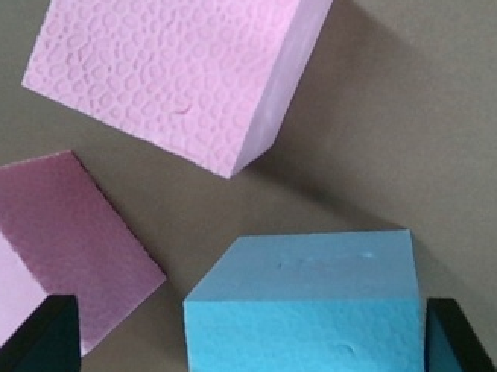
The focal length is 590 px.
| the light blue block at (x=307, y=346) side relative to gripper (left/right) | right |
